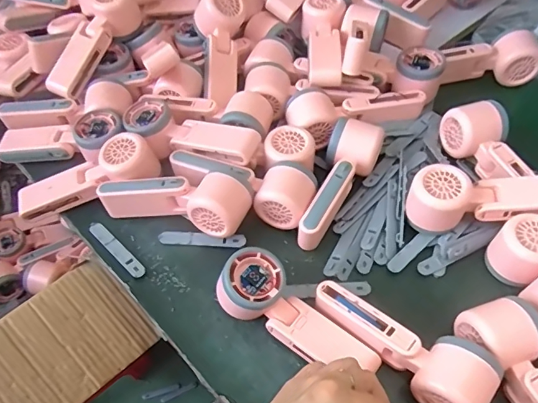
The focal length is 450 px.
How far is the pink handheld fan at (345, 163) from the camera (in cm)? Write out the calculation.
Edge pixels: (358, 119), (308, 251)
Real span ~ 15.7 cm
Span in the image = sqrt((358 - 308)**2 + (251 - 119)**2) = 141 px
Distance from the camera = focal length * real span / span in the image = 450 * 15.7 / 141 = 50.1 cm
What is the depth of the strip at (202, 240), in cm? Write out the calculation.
Edge pixels: (158, 237), (246, 242)
Real span ~ 9.8 cm
Span in the image = sqrt((246 - 158)**2 + (242 - 237)**2) = 88 px
Distance from the camera = focal length * real span / span in the image = 450 * 9.8 / 88 = 50.1 cm
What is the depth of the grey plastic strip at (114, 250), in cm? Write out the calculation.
Edge pixels: (90, 223), (143, 276)
Real span ~ 8.3 cm
Span in the image = sqrt((143 - 90)**2 + (276 - 223)**2) = 75 px
Distance from the camera = focal length * real span / span in the image = 450 * 8.3 / 75 = 49.8 cm
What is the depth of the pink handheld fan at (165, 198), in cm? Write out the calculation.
Edge pixels: (100, 184), (248, 212)
Real span ~ 16.7 cm
Span in the image = sqrt((248 - 100)**2 + (212 - 184)**2) = 151 px
Distance from the camera = focal length * real span / span in the image = 450 * 16.7 / 151 = 49.8 cm
